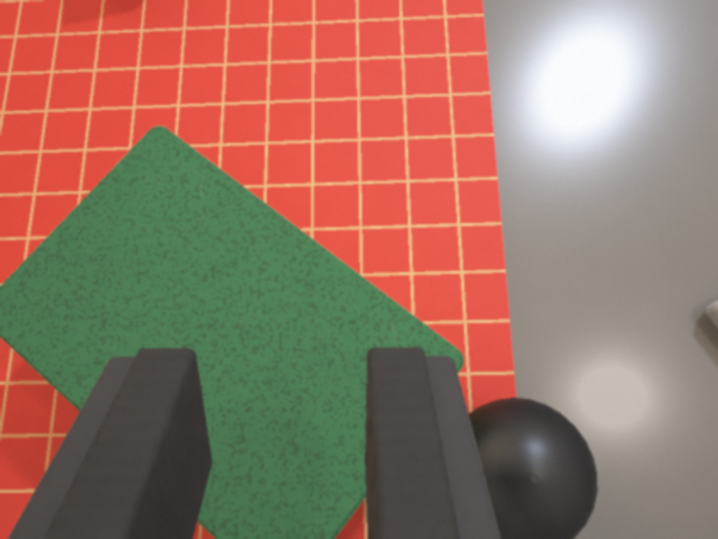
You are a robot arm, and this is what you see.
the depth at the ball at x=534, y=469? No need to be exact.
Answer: I'd say 6 inches.
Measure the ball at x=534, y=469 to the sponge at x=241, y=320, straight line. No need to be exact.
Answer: ~3 inches
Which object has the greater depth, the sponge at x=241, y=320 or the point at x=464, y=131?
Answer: That would be the point at x=464, y=131.
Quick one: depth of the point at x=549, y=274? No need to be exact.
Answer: I'd estimate 8 inches.
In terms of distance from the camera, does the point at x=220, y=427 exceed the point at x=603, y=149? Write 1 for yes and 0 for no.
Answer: 0
